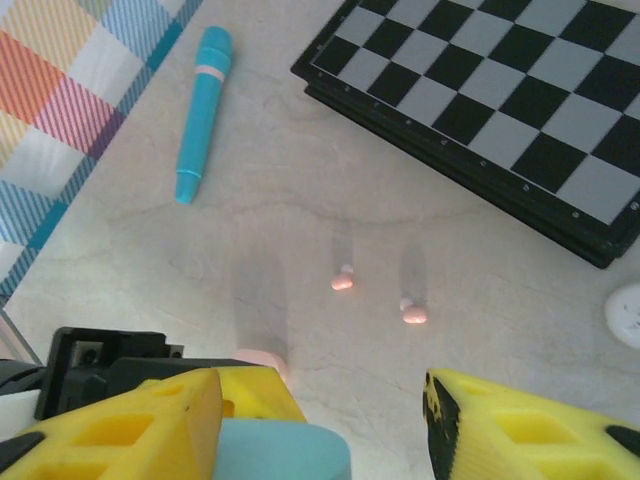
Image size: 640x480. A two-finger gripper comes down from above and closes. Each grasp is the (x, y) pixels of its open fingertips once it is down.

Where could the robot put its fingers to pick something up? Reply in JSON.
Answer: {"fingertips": [[327, 274], [364, 283]]}

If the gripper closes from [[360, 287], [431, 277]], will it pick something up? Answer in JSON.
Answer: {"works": false, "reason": "misses"}

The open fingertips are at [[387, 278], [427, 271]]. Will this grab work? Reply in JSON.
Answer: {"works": false, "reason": "misses"}

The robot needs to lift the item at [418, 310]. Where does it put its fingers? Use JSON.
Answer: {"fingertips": [[399, 330], [426, 295]]}

